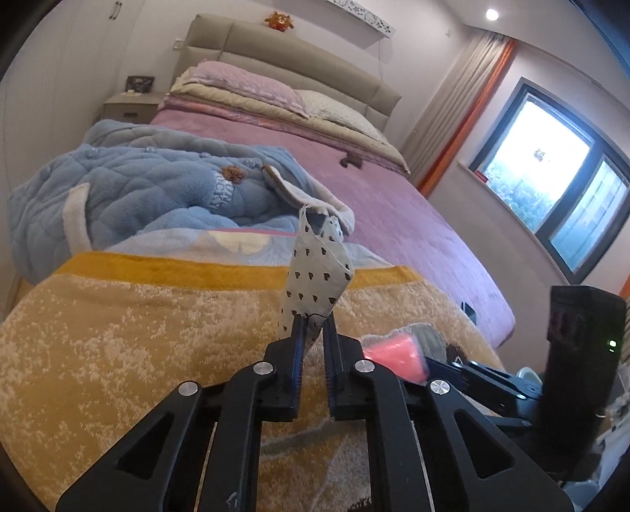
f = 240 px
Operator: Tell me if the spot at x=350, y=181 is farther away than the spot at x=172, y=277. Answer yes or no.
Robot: Yes
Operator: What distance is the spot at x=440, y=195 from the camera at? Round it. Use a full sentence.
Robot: The distance from the camera to the spot at x=440, y=195 comes out to 205 cm.
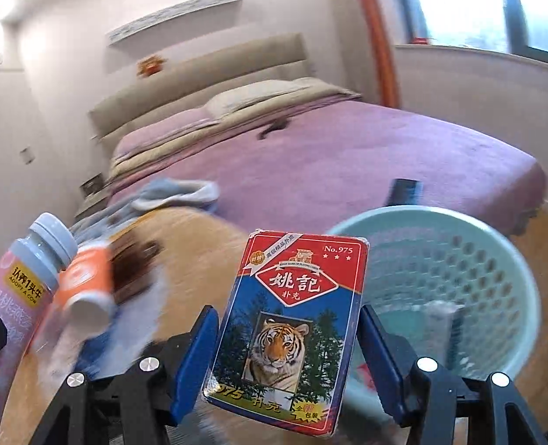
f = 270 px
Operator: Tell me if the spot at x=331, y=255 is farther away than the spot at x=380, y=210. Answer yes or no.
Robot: No
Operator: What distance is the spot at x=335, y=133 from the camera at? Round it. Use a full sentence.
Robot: The distance from the camera to the spot at x=335, y=133 comes out to 115 cm.
